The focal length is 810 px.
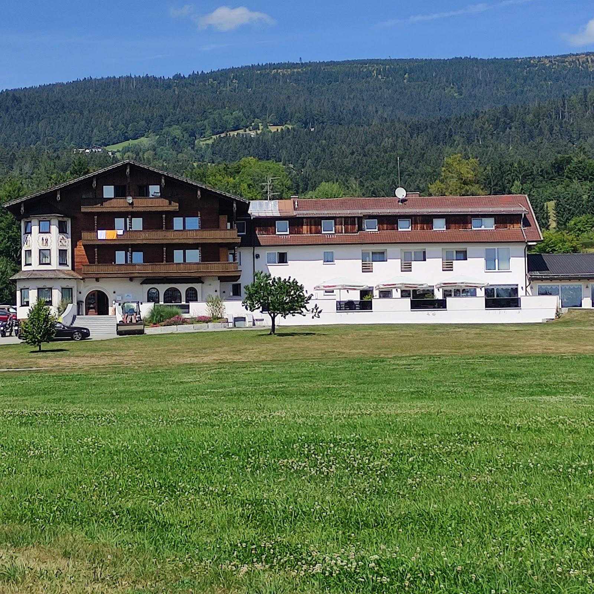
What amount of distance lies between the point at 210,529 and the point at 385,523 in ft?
5.25

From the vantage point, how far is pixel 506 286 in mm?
73000

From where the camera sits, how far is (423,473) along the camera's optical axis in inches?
358

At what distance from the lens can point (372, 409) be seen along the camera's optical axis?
1523 cm

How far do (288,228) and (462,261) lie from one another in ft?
52.8

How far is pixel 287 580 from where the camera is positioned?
6.28 m

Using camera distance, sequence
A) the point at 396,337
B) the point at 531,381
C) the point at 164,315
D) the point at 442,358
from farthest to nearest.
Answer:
1. the point at 164,315
2. the point at 396,337
3. the point at 442,358
4. the point at 531,381

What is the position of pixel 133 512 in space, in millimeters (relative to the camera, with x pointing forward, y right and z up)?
(7996, -1601, -2119)

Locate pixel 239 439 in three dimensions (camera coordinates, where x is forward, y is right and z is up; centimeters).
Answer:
(1143, -81, -200)

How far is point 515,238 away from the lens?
73188mm

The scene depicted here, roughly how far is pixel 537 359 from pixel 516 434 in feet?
70.5

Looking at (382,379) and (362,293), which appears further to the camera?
(362,293)

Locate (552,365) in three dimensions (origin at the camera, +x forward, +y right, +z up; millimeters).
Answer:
(28906, 9068, -2417)

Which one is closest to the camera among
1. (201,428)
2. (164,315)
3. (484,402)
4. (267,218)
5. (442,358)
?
(201,428)

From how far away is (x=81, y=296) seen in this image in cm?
7206

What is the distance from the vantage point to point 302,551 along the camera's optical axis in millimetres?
6848

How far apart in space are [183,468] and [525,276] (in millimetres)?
67610

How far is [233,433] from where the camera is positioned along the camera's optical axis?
39.3 feet

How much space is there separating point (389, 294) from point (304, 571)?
67538mm

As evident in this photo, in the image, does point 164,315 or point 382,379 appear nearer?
point 382,379

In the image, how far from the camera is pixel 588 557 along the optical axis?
6535mm

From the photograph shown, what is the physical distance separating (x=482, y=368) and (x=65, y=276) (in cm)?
4895

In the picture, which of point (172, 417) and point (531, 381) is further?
point (531, 381)
